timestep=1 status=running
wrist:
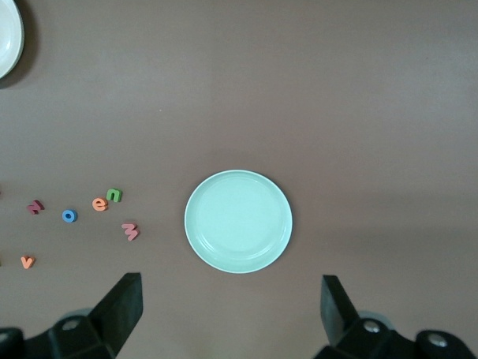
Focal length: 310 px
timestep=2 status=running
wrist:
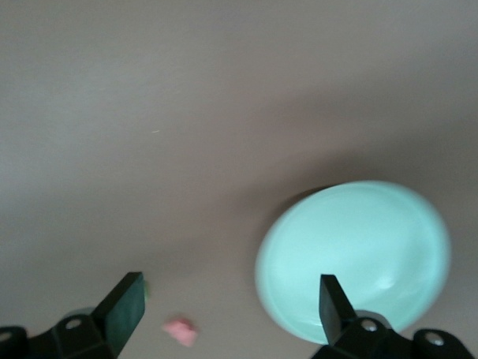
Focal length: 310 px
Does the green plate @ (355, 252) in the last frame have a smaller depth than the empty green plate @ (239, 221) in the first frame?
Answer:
yes
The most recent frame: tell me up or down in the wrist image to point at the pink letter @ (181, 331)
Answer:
down
